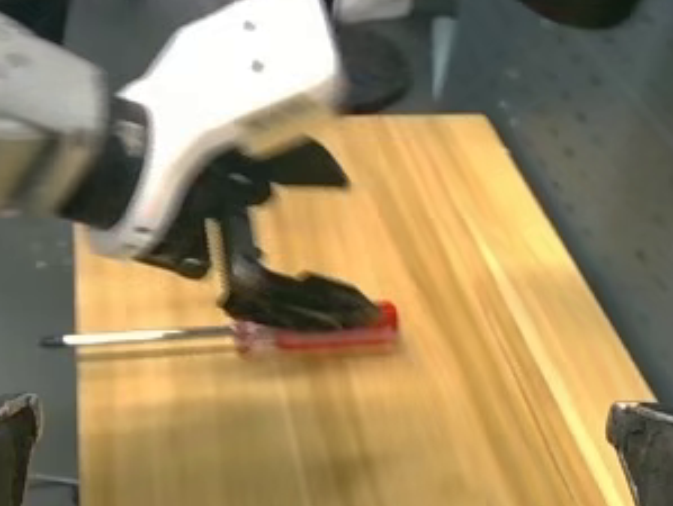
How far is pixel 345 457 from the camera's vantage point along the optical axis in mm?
392

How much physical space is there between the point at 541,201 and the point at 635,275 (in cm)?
10.7

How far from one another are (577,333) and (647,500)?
1.299 feet

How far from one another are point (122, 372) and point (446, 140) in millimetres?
311

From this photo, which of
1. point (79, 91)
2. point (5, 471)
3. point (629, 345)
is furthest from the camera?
point (629, 345)

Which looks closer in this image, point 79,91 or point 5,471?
point 5,471

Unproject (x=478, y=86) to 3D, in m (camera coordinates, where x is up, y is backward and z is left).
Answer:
(0.121, -0.673, -0.103)

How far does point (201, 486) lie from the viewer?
0.365 meters

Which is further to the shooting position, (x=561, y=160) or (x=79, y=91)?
(x=561, y=160)

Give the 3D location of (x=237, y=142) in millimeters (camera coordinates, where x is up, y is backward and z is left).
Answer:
(39, -319, 35)

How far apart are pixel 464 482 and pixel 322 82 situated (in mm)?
192

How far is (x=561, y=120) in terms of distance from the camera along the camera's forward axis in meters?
0.567

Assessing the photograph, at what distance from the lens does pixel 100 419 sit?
383 millimetres

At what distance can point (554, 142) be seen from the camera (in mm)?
572

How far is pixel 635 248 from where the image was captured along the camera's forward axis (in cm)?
49.0

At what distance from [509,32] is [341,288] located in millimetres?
299

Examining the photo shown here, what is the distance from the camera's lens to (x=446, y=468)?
1.303 feet

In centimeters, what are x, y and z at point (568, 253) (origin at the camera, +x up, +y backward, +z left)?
(-0.1, -55.2, -13.9)

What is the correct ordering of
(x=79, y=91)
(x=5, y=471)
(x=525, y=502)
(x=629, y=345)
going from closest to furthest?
(x=5, y=471) → (x=79, y=91) → (x=525, y=502) → (x=629, y=345)

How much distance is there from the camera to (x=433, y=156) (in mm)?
609

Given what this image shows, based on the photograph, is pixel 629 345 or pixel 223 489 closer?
pixel 223 489

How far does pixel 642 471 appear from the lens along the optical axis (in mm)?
103

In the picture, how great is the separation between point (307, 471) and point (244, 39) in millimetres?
183
